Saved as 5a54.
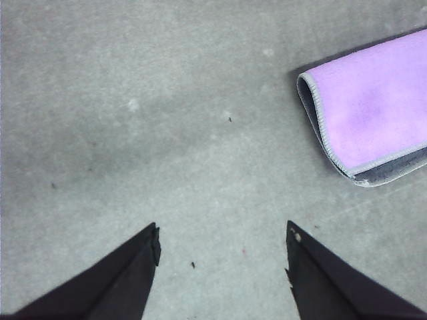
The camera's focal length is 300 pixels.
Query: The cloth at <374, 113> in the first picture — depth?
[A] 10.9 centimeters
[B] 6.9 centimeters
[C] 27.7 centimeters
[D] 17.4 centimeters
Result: C
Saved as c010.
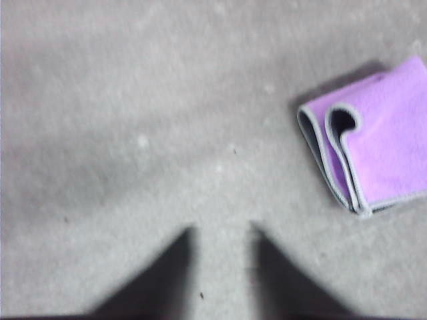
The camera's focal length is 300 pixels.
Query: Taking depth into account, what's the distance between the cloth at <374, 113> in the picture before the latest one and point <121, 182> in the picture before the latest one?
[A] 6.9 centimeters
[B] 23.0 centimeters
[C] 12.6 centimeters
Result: B
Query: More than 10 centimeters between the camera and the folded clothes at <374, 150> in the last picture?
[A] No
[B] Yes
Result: B
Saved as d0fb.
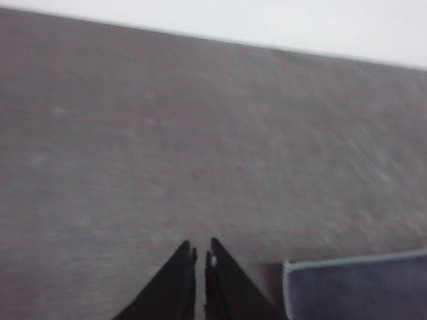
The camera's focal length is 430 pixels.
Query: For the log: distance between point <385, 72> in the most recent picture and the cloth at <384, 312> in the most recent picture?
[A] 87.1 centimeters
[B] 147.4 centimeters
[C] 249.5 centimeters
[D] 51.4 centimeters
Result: D
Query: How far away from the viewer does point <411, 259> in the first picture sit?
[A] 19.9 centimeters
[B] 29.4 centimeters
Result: B
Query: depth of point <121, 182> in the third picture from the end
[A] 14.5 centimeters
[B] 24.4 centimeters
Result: B
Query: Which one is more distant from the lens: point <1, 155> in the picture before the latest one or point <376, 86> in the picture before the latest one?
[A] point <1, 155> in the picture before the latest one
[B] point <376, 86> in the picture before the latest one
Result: B
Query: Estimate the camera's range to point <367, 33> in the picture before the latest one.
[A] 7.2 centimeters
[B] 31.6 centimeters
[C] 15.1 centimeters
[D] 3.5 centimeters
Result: B
